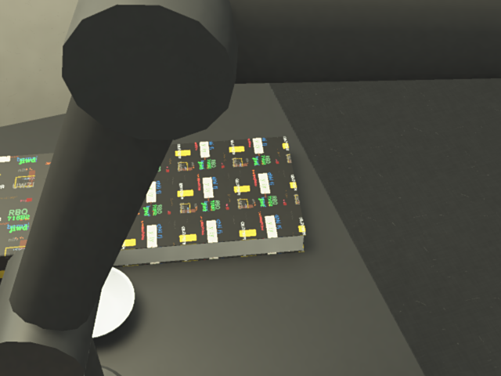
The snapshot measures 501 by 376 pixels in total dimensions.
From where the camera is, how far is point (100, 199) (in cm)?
36.7

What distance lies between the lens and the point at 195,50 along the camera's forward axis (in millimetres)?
281

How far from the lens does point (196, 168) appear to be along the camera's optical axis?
81.6 cm

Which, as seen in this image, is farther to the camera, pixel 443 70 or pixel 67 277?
pixel 67 277

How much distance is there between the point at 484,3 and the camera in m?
0.351

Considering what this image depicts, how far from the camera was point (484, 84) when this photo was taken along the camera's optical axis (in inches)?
83.72

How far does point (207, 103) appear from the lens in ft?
0.989

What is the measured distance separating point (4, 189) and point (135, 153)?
1.537 feet

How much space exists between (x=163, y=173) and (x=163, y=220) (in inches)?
2.72

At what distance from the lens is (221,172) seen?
0.812m

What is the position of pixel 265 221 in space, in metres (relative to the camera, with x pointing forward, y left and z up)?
(0.764, -0.016, -0.036)

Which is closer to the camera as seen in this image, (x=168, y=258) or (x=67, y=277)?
(x=67, y=277)

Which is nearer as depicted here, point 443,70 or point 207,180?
point 443,70

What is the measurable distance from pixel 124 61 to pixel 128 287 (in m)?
0.460

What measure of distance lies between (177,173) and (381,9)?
1.664 ft

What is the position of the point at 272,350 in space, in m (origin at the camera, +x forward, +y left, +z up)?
(0.694, -0.022, -0.157)

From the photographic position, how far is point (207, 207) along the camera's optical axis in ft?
2.550
